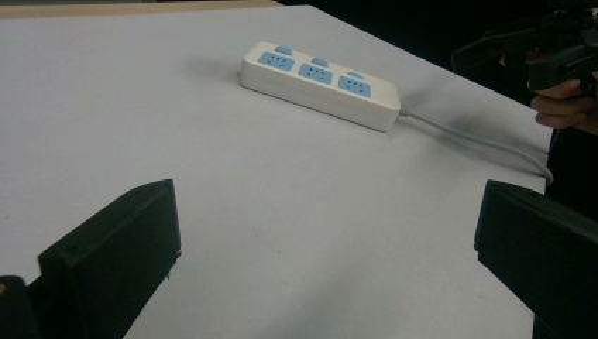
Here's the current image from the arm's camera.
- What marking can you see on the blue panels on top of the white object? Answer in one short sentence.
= The blue panels have small dark socket holes in them.
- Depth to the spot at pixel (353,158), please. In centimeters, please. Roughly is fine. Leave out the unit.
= 27
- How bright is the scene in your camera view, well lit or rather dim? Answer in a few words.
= Rather dim
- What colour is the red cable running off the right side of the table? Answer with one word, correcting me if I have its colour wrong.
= Grey
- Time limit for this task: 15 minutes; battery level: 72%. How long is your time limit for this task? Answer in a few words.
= 15 minutes
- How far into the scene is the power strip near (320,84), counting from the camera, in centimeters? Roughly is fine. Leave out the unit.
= 30
